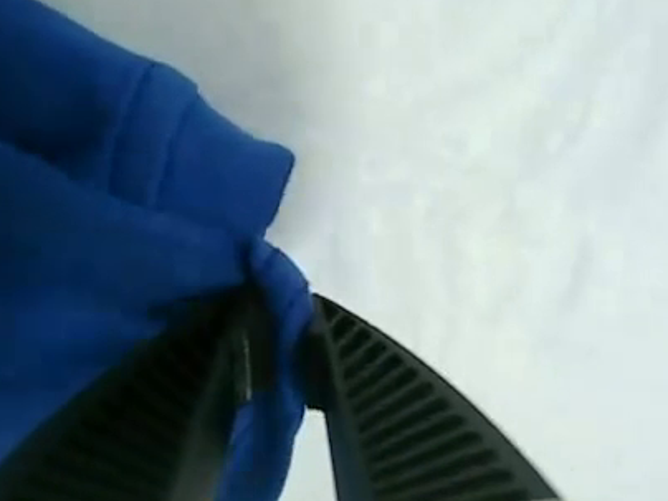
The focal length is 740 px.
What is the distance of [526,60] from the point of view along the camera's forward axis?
11.5cm

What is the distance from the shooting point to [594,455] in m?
0.157

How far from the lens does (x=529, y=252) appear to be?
13.3cm

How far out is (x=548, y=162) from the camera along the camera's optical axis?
0.124m

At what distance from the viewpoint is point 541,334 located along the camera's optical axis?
14.2 cm

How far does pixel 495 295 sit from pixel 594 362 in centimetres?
2.5

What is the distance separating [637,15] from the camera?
0.111 meters

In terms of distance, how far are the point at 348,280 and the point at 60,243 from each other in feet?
0.167

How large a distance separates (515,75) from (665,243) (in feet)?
0.138

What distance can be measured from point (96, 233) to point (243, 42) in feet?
0.135

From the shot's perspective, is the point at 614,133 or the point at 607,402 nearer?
the point at 614,133

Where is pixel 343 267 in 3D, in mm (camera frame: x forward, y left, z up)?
(136, -2, -3)

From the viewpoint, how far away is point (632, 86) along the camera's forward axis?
11.7 cm

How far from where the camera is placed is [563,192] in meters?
0.127

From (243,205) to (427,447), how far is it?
0.173 feet

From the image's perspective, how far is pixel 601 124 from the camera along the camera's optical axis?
12.0 centimetres

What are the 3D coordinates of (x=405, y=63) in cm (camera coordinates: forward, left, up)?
(11.6, -1.1, 2.9)

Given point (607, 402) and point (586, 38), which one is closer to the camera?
point (586, 38)

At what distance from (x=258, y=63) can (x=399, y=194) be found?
0.033 meters

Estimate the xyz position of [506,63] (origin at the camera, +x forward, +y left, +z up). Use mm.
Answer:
(116, -27, 29)

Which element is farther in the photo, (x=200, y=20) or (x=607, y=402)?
(x=607, y=402)
